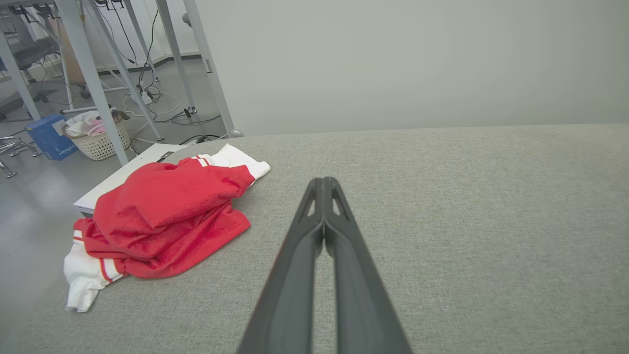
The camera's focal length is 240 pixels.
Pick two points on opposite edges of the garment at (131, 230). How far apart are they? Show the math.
Real size: about 22.3 cm
Endpoints: (66, 257), (250, 184)
Apparent size = sqrt((250 - 66)^2 + (257 - 184)^2) = 198 px
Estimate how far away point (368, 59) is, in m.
0.58
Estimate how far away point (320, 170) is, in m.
0.35
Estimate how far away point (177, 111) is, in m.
1.59
